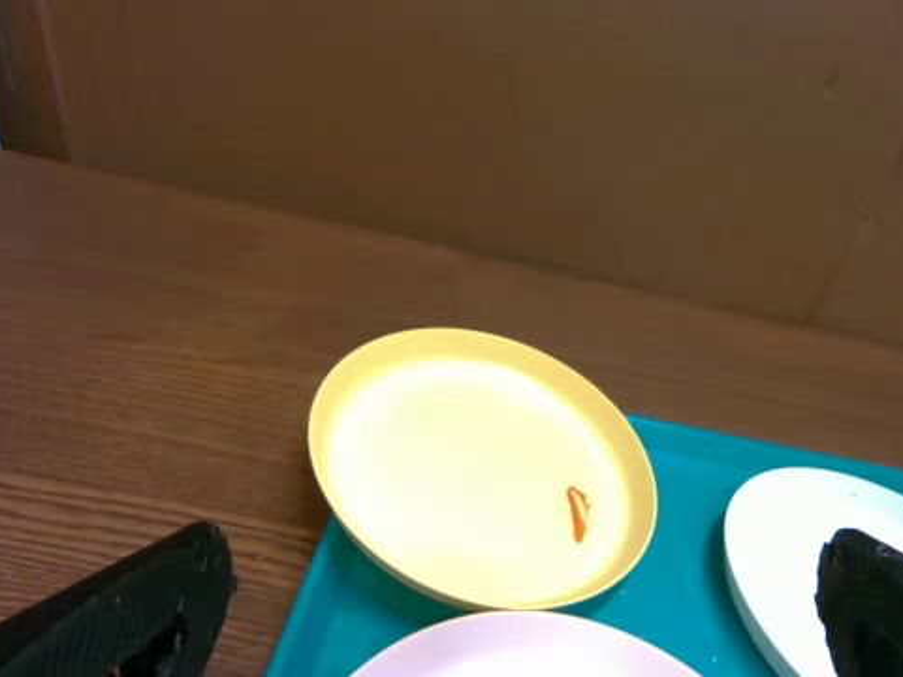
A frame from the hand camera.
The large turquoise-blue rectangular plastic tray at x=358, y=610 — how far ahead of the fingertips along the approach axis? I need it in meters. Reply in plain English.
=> Along where the gripper points, the separation between its tips and the large turquoise-blue rectangular plastic tray at x=358, y=610 is 0.110 meters.
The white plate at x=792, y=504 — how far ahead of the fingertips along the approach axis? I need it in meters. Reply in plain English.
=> Along where the gripper points, the separation between its tips and the white plate at x=792, y=504 is 0.211 meters.
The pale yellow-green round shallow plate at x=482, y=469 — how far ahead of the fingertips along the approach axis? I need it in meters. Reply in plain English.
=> Along where the gripper points, the separation between its tips and the pale yellow-green round shallow plate at x=482, y=469 is 0.198 meters.
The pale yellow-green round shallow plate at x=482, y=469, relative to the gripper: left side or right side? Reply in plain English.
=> In this image, the pale yellow-green round shallow plate at x=482, y=469 sits on the gripper's left.
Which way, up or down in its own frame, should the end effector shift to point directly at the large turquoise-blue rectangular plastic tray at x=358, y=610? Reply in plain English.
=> To aim directly at the large turquoise-blue rectangular plastic tray at x=358, y=610, the end effector must shift, in its own frame, down.
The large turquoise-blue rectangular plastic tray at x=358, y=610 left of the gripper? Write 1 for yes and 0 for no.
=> 1
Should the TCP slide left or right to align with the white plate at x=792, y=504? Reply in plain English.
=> Relative to the gripper, the white plate at x=792, y=504 is on the right.
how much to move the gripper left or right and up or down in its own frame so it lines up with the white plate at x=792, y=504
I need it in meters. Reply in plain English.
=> The alignment correction needed for the white plate at x=792, y=504 in the gripper frame is 0.159 meters to the right and 0.175 meters down.
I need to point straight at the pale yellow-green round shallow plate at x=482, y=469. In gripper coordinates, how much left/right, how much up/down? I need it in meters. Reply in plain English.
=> The alignment correction needed for the pale yellow-green round shallow plate at x=482, y=469 in the gripper's frame is 0.023 meters to the left and 0.138 meters down.
